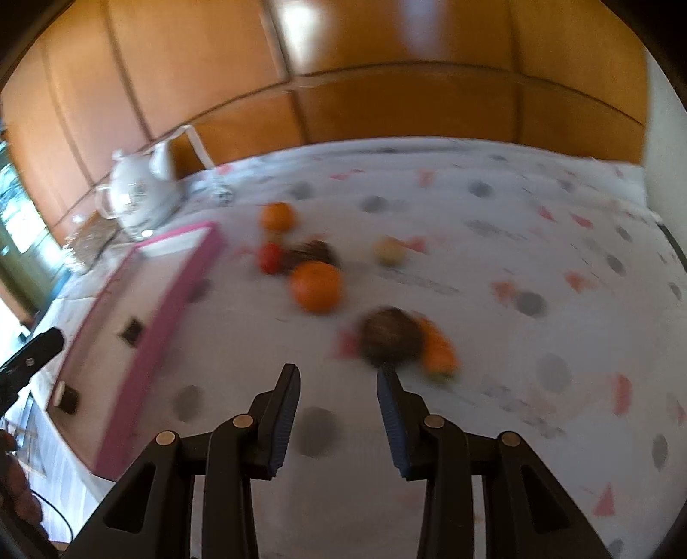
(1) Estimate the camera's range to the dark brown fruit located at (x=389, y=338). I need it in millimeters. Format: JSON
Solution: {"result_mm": 155}
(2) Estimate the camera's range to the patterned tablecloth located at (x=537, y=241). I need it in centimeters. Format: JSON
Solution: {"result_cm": 20.9}
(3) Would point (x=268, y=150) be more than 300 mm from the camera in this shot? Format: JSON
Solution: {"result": true}
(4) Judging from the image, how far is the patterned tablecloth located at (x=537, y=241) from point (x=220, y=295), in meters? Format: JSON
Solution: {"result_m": 0.322}
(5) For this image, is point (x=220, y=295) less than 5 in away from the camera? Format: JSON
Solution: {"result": false}
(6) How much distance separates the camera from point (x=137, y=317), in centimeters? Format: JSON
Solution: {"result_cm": 24.4}
